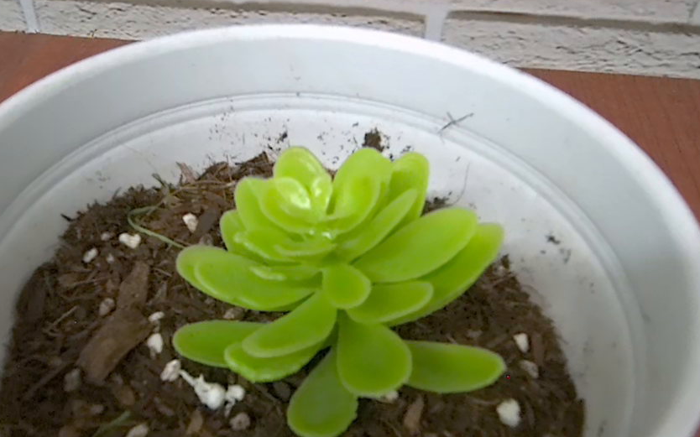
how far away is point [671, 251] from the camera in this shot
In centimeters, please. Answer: About 10.7 cm.
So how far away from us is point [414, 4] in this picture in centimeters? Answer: It's 44.6 cm away.
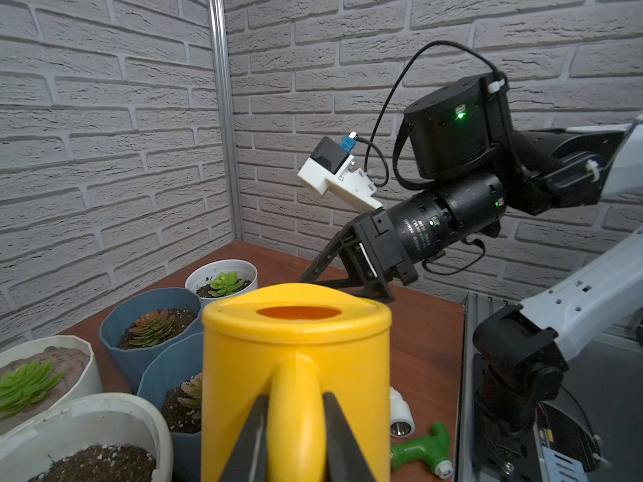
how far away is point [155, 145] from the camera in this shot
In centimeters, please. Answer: About 65.7 cm.
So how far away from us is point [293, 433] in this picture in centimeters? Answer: It's 5.9 cm away.
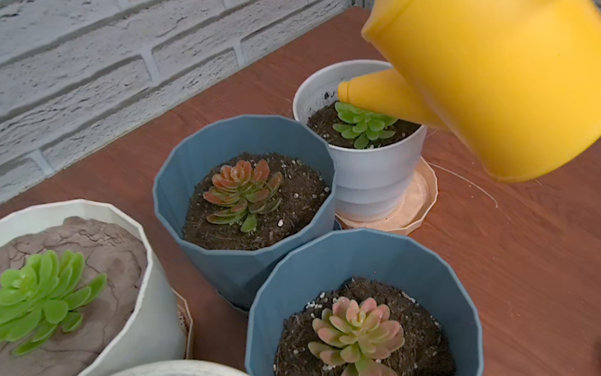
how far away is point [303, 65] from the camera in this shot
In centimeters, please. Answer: About 64.4 cm.
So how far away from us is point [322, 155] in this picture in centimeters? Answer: It's 31.8 cm away.
